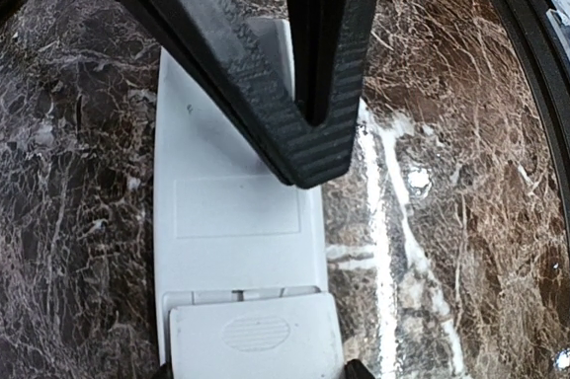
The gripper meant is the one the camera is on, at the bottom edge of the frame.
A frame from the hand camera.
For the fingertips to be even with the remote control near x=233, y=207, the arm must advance 3.0cm.
